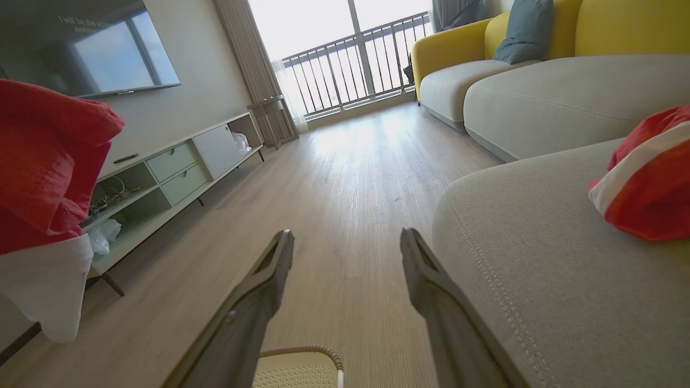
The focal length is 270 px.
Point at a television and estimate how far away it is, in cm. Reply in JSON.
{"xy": [82, 49], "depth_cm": 139.1}
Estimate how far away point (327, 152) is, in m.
2.211
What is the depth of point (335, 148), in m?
2.263
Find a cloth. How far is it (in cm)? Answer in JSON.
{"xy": [640, 193], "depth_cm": 22.3}
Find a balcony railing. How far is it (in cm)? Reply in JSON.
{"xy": [346, 73], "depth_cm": 326.2}
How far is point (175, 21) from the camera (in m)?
2.199
